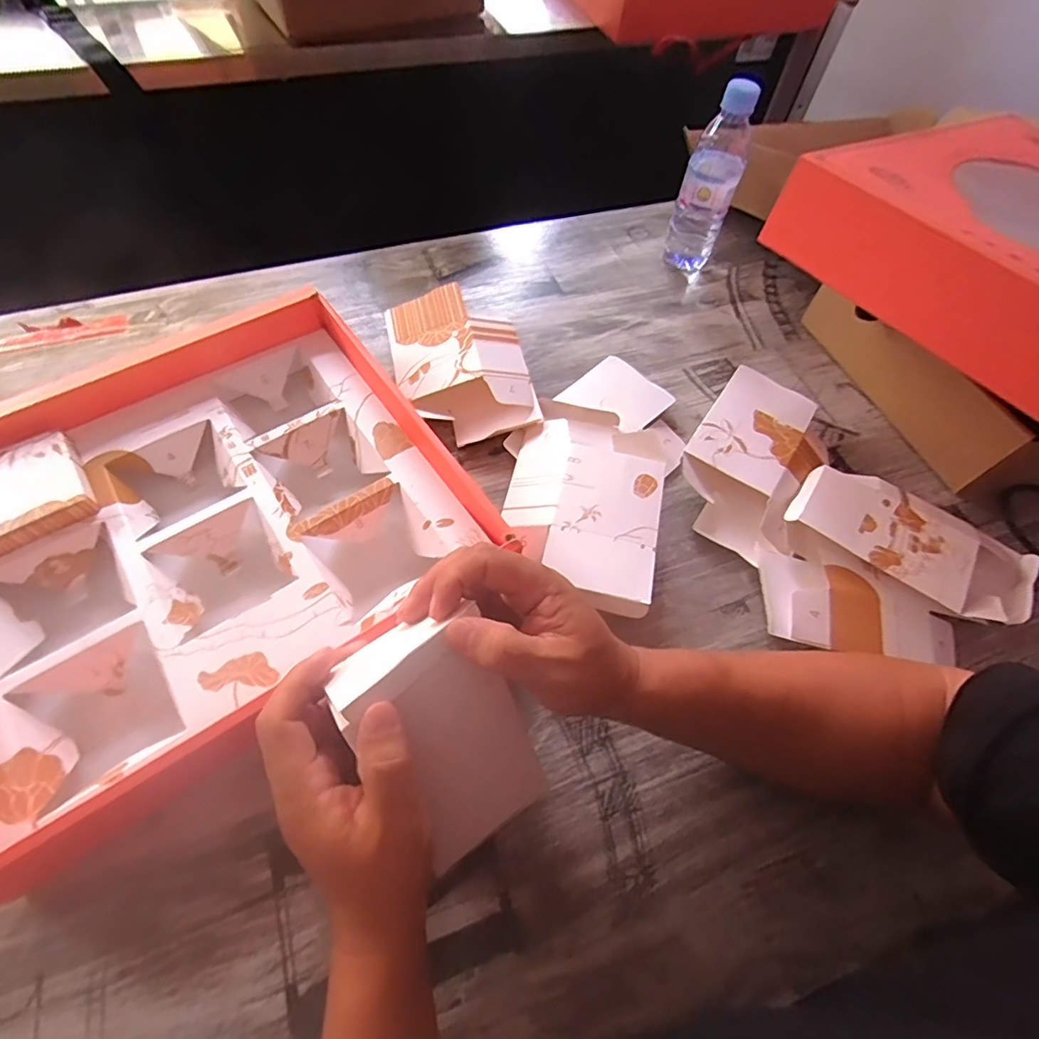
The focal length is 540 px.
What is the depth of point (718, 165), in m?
0.572
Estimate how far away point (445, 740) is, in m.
0.299
